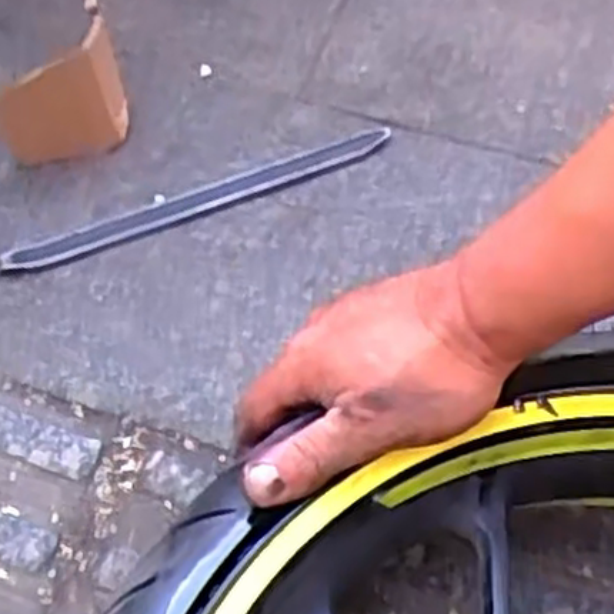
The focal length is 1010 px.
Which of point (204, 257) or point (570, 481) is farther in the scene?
point (204, 257)

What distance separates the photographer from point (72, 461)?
0.576 meters

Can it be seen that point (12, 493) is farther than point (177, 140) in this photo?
No

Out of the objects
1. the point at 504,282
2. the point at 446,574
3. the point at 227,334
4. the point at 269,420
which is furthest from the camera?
the point at 227,334

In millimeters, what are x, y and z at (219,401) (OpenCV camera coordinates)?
(-53, 57, 607)

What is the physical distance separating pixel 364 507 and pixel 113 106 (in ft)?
1.281

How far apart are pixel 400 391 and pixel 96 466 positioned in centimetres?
22.5

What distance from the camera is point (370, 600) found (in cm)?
53.8

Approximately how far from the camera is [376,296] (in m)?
0.468

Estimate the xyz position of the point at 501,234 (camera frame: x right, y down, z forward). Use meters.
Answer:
(0.079, -0.029, 0.424)

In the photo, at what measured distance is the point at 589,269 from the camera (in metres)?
0.389

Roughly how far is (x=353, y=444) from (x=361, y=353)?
0.131 ft

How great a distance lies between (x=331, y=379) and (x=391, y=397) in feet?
0.098

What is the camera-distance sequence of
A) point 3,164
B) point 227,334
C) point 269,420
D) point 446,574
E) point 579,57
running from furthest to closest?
point 579,57 > point 3,164 > point 227,334 > point 446,574 > point 269,420

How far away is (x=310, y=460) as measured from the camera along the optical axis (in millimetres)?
428

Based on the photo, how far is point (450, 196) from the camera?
28.67 inches

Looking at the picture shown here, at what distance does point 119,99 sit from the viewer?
28.68 inches

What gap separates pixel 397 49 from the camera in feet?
2.682

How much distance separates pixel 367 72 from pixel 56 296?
30.8cm

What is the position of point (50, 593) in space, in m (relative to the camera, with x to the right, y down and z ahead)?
(-0.138, 0.154, 0.528)

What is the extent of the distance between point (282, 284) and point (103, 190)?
147mm

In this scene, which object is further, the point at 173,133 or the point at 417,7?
the point at 417,7

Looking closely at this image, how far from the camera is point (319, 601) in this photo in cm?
44.2
